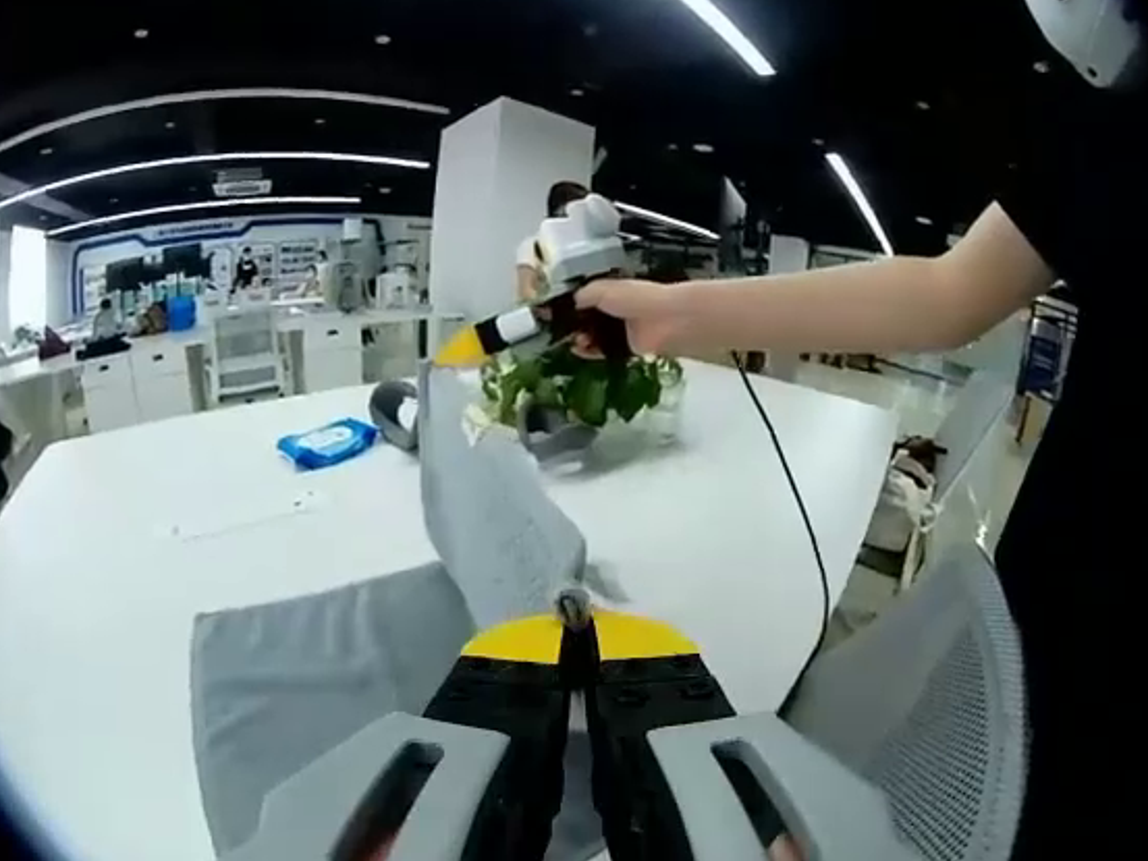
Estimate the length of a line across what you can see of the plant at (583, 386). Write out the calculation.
Actual size ≈ 34.9 cm
Opposite edges: (482, 384), (661, 388)
Size in the image = √((661 − 482)² + (388 − 384)²) = 179 px
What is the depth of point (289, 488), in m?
0.542
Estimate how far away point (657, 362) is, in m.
0.833
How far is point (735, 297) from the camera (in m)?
0.313
